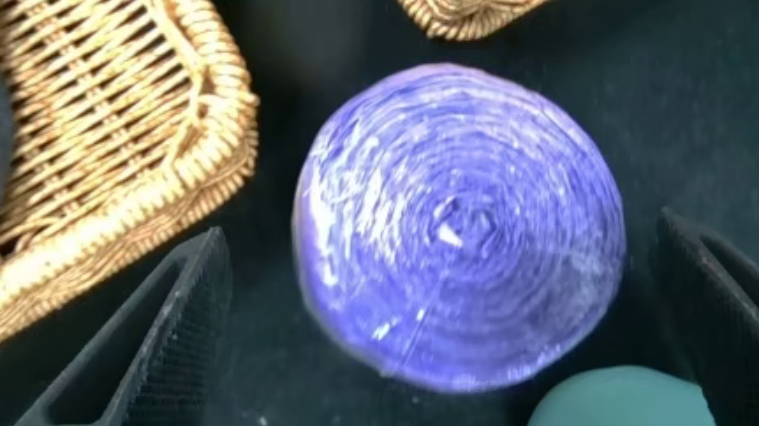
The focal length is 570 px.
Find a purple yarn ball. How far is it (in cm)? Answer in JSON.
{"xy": [458, 219], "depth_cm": 10.0}
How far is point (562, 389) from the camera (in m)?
0.21
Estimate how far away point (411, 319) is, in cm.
10.1
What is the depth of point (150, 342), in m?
0.09
